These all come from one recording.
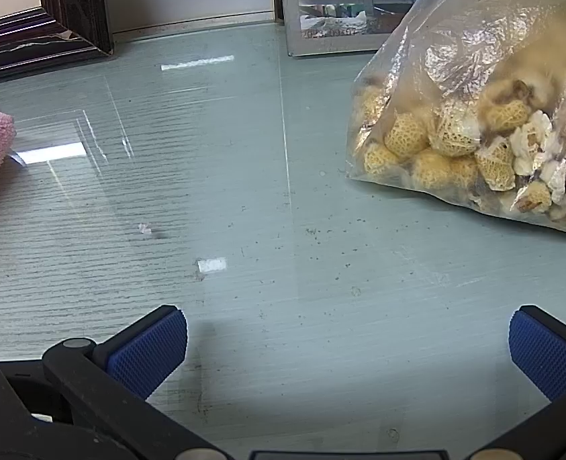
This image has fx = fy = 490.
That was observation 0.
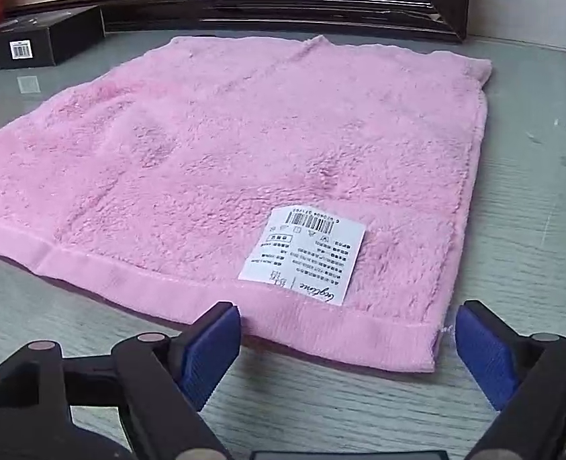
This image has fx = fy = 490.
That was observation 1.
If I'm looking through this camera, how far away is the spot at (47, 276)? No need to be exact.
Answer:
20 cm
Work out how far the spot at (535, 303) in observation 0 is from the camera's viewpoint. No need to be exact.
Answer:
15 cm
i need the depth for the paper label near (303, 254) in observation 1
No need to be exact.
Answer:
18 cm
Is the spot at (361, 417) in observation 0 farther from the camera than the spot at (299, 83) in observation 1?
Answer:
no
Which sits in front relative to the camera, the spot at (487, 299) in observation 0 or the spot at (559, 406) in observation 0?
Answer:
the spot at (559, 406) in observation 0
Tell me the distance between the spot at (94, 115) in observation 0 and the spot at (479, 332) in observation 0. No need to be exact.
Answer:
24 cm
